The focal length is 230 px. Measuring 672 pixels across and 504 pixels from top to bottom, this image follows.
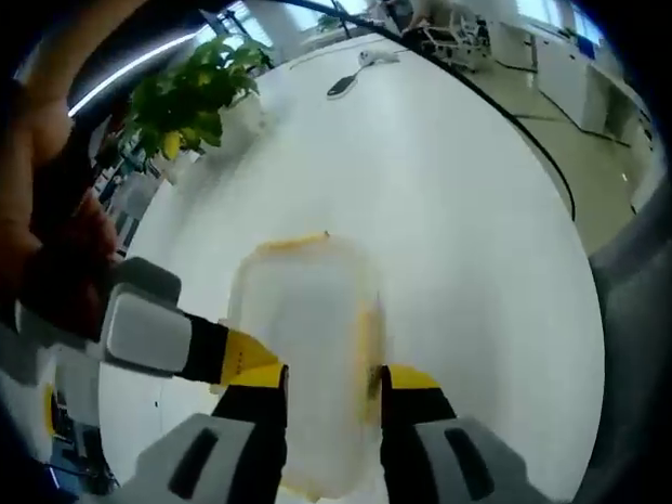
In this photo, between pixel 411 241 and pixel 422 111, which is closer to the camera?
pixel 411 241

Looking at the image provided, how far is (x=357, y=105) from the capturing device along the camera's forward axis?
38.9 cm

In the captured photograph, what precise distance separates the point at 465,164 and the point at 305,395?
0.302m

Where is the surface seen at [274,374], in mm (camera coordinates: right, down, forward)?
(-27, 53, 86)

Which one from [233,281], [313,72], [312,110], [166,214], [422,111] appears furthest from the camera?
[313,72]

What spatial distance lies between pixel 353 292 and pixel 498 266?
13.8 cm

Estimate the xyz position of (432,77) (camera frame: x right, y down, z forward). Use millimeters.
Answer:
(215, -393, 366)

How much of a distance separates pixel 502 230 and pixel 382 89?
401 millimetres

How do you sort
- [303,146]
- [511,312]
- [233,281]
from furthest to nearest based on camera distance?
[303,146]
[233,281]
[511,312]

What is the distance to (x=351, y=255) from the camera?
0.229m

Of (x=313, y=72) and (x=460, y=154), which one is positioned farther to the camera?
(x=313, y=72)

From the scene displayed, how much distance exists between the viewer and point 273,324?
0.225 metres

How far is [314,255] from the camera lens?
24.7cm

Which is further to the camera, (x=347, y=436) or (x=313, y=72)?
(x=313, y=72)

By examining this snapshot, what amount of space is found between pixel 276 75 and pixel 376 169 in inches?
47.39

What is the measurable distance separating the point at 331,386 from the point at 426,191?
0.217 m

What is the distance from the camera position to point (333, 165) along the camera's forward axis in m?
0.312

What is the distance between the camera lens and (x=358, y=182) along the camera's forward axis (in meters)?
0.275

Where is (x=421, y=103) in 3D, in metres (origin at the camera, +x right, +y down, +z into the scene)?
(0.151, -0.264, 0.322)

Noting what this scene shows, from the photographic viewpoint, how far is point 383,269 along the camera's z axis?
0.209m

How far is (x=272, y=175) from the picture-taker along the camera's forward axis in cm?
36.6

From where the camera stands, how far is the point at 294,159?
14.20 inches

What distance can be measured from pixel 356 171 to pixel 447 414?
280 millimetres
